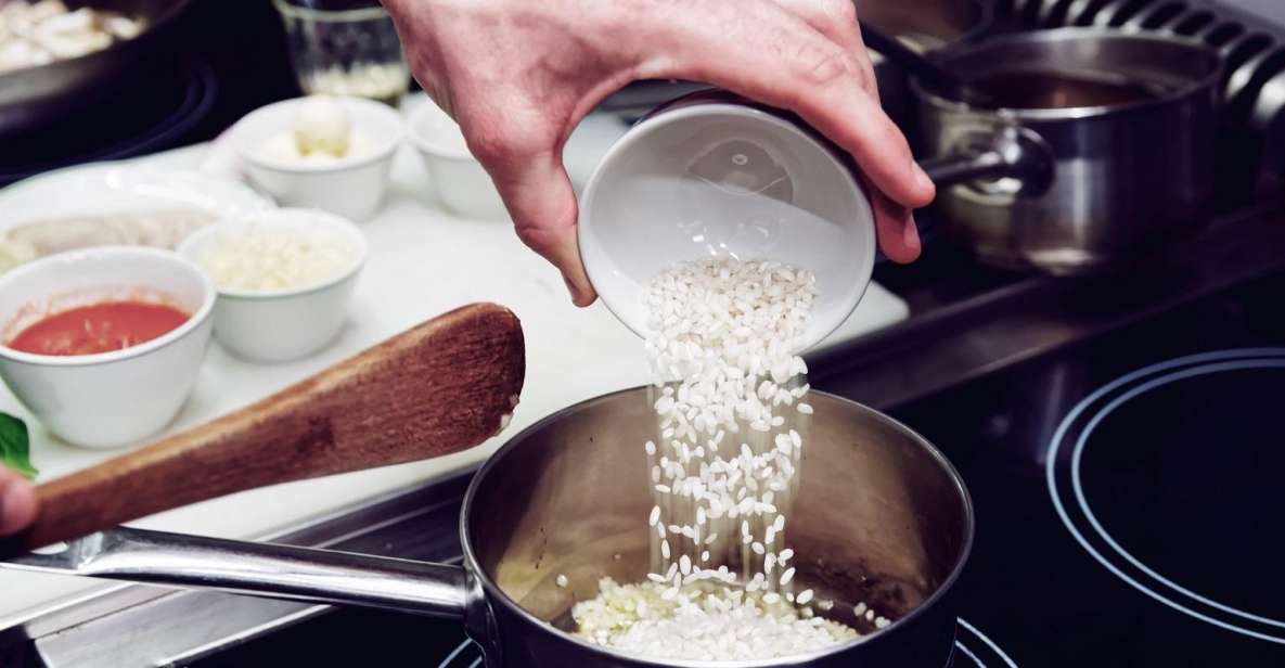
Prompt: Give the depth of pixel (x=835, y=236) relative to the camera.
A. 1.096 m
B. 0.773 m
C. 1.552 m
D. 0.546 m
Response: B. 0.773 m

Prompt: does the bowl of grated cheese located at (x=279, y=280) sit closer to the lens than the wooden spoon located at (x=317, y=426) does
A. Yes
B. No
Response: B. No

Prompt: Find the depth of the stainless steel pan located at (x=1076, y=152).
A. 0.894 m
B. 1.856 m
Response: A. 0.894 m

Prompt: Please report the distance between the lens and pixel (x=1115, y=86).
A. 1.380 m
B. 0.967 m
C. 1.969 m
D. 2.810 m
Response: B. 0.967 m

Prompt: Estimate, in the real 3D scene, the distance from the wooden spoon located at (x=317, y=426) to the bowl of grated cheese located at (x=279, y=280).
A. 0.620 m
B. 0.397 m
C. 0.163 m
D. 0.255 m
Response: D. 0.255 m

Prompt: How far is pixel (x=1115, y=86) located from the stainless steel pan located at (x=1076, y=152)?
A. 0.022 m
B. 0.045 m
C. 0.180 m
D. 0.090 m
Response: D. 0.090 m

Prompt: Depth of the grated white cheese located at (x=277, y=257) from the viewer?
A. 0.937 m
B. 1.357 m
Response: A. 0.937 m

